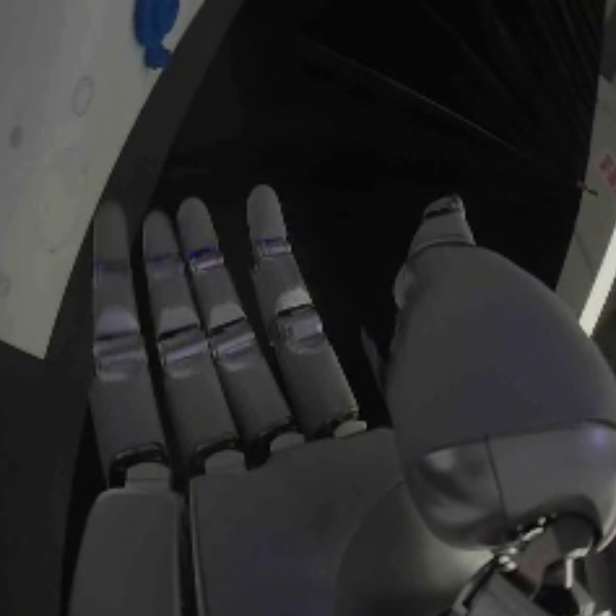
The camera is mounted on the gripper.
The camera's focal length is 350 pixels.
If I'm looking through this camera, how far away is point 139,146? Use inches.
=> 14.6 inches.
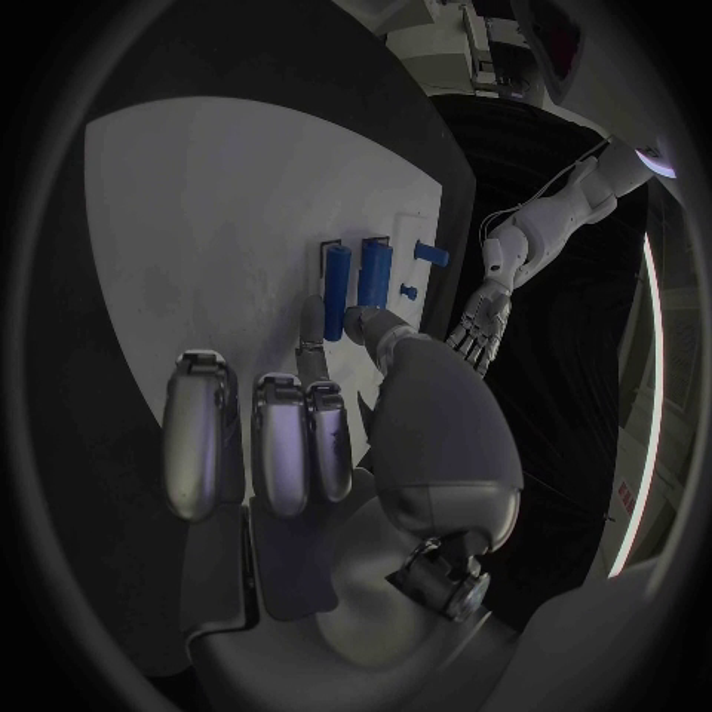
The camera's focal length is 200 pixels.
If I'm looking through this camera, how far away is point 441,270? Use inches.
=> 15.3 inches.
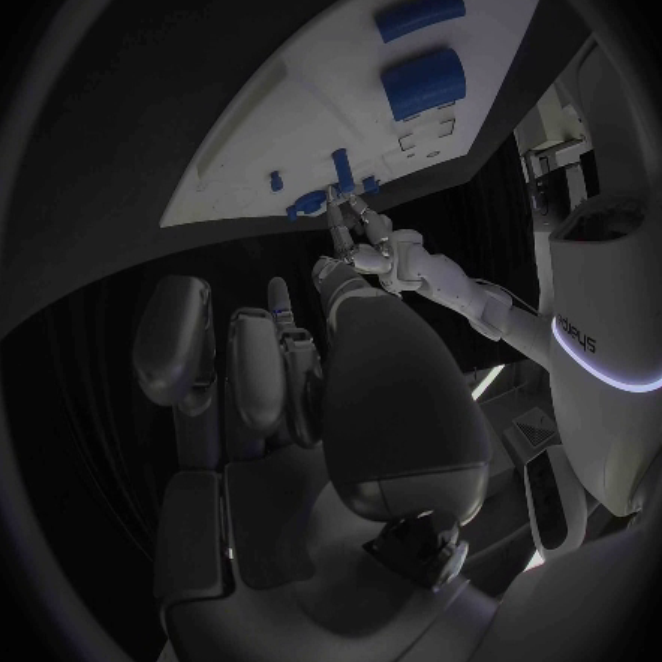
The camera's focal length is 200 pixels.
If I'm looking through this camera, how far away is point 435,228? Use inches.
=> 49.8 inches.
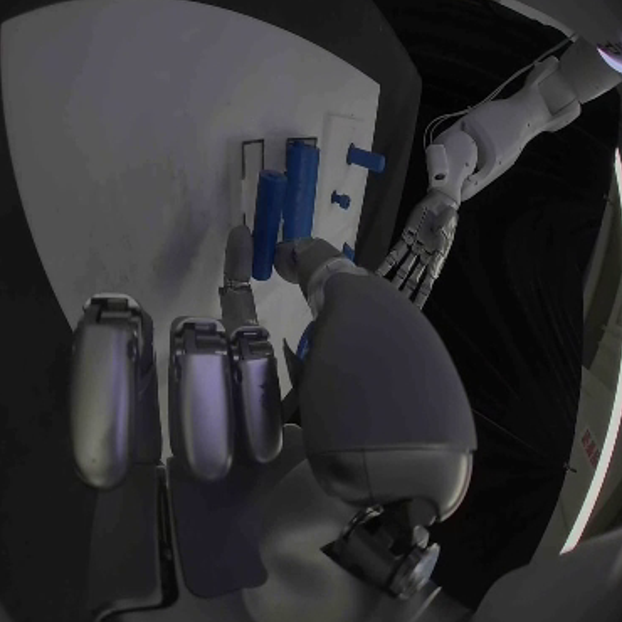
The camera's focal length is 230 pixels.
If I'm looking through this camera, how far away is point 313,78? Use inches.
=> 6.3 inches.
